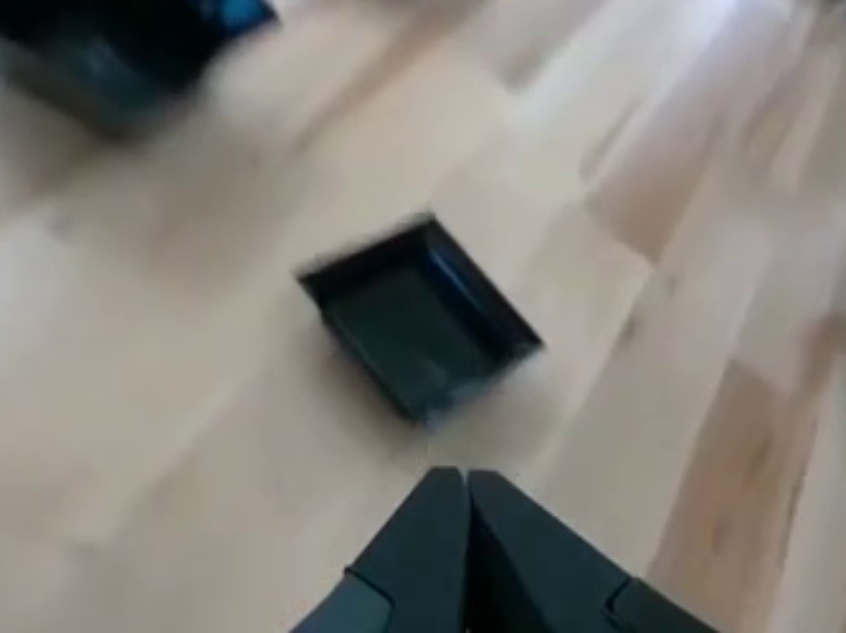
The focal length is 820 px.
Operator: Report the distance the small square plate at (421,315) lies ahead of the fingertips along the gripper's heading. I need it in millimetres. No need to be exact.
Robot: 167 millimeters.
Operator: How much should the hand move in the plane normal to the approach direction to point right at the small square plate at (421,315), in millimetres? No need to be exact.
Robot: Left: 4 millimeters and down: 20 millimeters.
